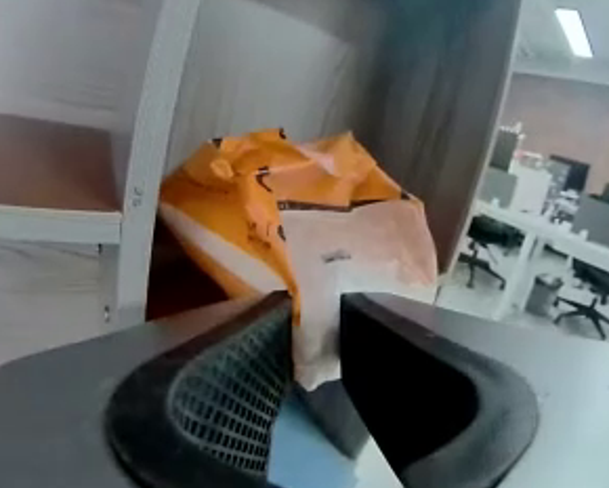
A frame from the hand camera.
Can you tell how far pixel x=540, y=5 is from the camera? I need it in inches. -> 89.9
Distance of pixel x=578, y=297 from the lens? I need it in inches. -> 94.1
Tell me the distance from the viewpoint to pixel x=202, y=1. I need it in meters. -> 0.170
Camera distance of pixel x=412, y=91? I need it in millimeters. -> 280
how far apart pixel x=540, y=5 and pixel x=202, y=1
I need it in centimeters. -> 408.9
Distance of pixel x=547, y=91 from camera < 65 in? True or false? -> False.
